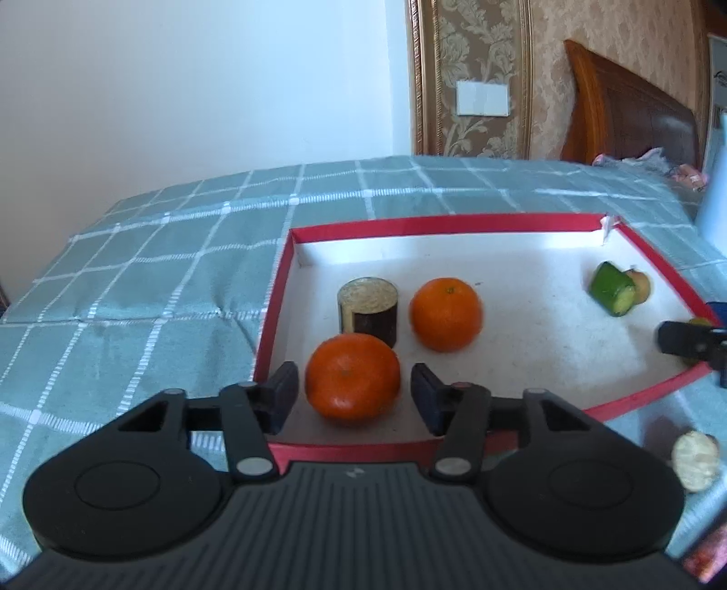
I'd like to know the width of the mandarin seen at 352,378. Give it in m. 0.041 meters.
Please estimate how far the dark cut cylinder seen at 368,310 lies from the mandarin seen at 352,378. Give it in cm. 5.0 centimeters.
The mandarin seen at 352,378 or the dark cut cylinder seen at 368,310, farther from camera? The dark cut cylinder.
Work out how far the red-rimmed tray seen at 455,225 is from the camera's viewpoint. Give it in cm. 27.0 centimeters.
